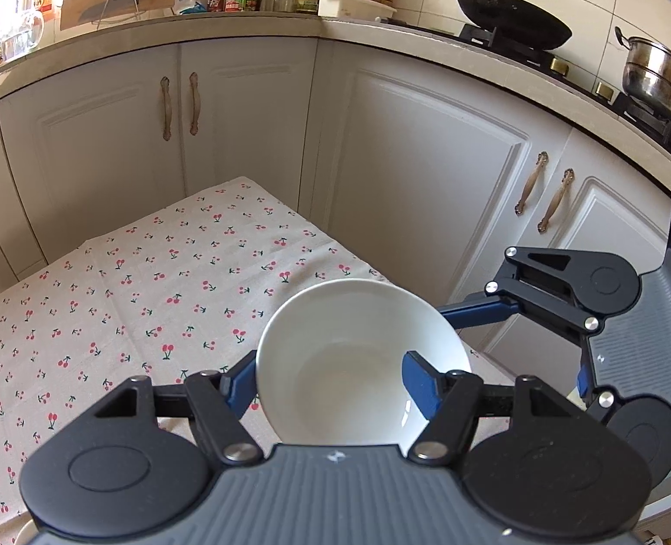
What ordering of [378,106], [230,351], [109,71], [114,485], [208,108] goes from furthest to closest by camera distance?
[378,106] → [208,108] → [109,71] → [230,351] → [114,485]

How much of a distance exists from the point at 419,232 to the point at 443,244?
0.225 ft

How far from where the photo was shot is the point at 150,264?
35.0 centimetres

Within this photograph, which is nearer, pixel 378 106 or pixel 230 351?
pixel 230 351

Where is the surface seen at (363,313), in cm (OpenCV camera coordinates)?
(1.6, 2.2, 17.8)

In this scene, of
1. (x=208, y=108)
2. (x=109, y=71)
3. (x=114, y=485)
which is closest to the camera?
(x=114, y=485)

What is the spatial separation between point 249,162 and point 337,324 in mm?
730

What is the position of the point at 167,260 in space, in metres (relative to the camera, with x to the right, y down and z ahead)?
(-0.207, -0.016, 0.360)

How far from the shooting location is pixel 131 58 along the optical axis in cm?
40.7

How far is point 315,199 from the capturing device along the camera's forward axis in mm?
997

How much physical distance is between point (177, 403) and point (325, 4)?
0.969 meters

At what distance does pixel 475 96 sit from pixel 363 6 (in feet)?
1.538

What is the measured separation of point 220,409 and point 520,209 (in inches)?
25.29

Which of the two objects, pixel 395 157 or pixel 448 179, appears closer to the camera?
pixel 448 179

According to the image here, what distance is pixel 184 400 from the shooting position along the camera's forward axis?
0.086 m

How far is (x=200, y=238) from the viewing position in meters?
0.396

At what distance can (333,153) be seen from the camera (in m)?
0.853

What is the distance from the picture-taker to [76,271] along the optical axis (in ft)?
1.042

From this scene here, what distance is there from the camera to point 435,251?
0.767 metres

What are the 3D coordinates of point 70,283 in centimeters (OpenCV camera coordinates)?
(-33.3, 1.2, 30.4)

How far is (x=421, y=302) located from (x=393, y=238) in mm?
689

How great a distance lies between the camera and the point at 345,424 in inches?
6.16

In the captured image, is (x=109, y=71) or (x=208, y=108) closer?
(x=109, y=71)
